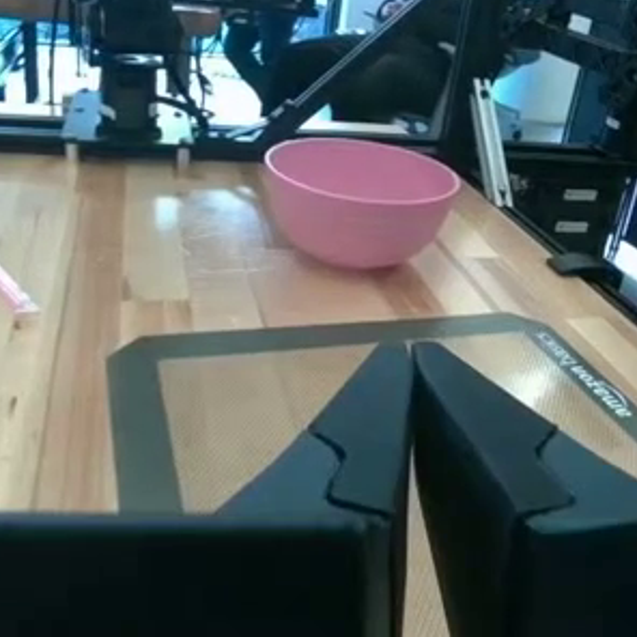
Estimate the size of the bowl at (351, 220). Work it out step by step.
Actual span: about 13.4 cm
Edge pixels: (268, 196), (446, 212)
Span in pixels = sqrt((446 - 268)^2 + (212 - 196)^2) = 179 px
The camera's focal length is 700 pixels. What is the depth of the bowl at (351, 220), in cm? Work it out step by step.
Distance from the camera = focal length * actual span / span in pixels = 700 * 13.4 / 179 = 52.4 cm
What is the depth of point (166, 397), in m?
0.380
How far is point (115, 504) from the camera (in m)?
0.308
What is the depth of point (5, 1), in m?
1.811
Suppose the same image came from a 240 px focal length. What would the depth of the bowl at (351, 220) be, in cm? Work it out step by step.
Distance from the camera = focal length * actual span / span in pixels = 240 * 13.4 / 179 = 18.0 cm
